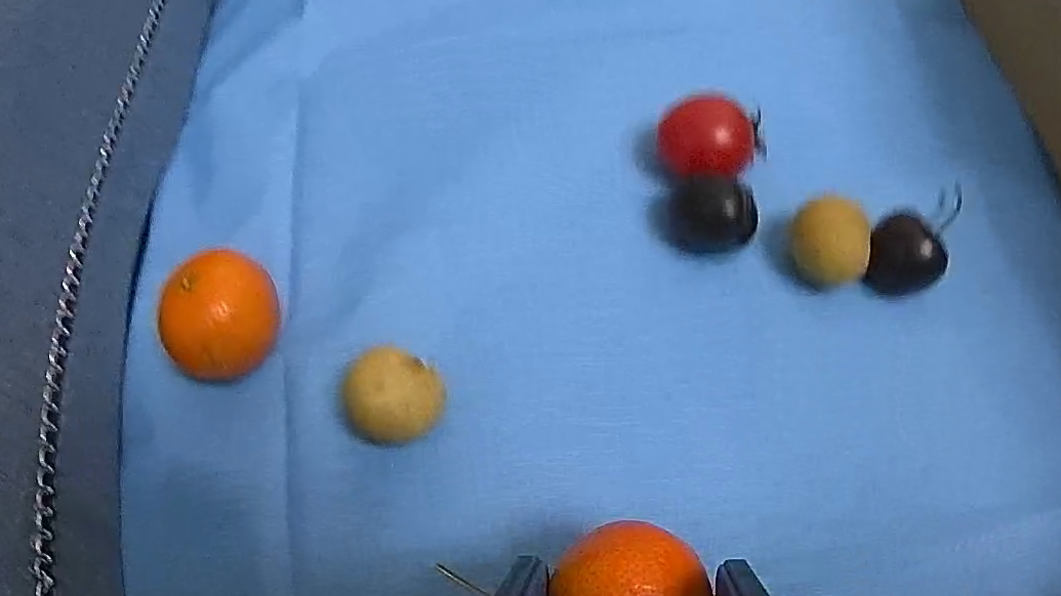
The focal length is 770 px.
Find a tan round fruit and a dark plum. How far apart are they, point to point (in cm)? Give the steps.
Tan round fruit: pixel (392, 394), depth ≈ 19.1 cm
Dark plum: pixel (710, 214), depth ≈ 22.8 cm
Offset across the image ≈ 10.2 cm
Depth offset = 22.8 - 19.1 = 3.7 cm
Straight-line distance = sqrt(offset across the image^2 + depth offset^2) = sqrt(10.2^2 + 3.7^2) = 10.9 cm
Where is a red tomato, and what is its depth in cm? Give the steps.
Location: (705, 133)
Edge pixels: (655, 136), (757, 136)
Apparent size = 757 - 655 = 102 px
Physical size ≈ 3.3 cm
Distance from the camera = focal length * physical size / apparent size = 770 * 3.3 / 102 = 24.9 cm
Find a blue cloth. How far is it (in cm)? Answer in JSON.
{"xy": [555, 117], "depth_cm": 26.0}
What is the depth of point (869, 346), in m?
0.231
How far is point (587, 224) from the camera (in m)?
0.242
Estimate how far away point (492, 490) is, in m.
0.205
